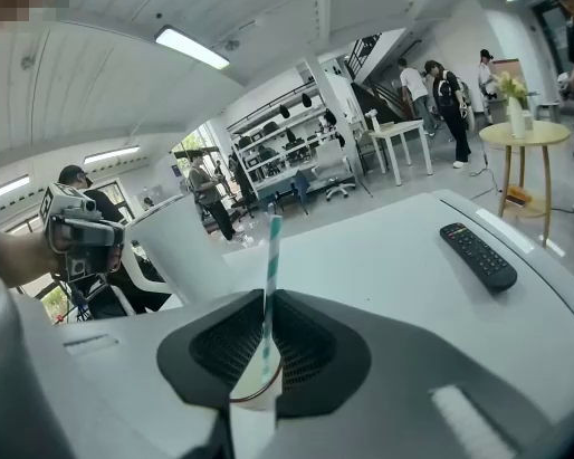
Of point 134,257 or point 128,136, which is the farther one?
point 128,136

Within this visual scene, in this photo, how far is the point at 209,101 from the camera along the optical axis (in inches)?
114.56

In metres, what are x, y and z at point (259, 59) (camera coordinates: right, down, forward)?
(-0.452, -3.153, 2.223)

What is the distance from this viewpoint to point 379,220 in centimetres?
37.8

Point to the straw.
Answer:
(274, 251)

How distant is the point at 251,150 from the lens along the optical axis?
10.456ft

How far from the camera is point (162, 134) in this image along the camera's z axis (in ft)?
10.028

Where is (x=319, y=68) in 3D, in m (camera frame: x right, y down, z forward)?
(0.679, -2.934, 2.311)

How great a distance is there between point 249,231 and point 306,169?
1556 millimetres

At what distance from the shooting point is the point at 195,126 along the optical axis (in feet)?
11.099

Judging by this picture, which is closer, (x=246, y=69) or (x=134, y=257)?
(x=134, y=257)

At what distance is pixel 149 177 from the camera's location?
3974 millimetres

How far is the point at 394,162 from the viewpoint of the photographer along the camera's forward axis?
1.949 m

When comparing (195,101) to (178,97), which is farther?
(195,101)

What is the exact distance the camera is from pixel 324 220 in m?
2.177

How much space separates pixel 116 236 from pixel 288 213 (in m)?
2.788

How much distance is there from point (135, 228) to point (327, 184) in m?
3.058

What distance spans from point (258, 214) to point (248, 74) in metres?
3.084
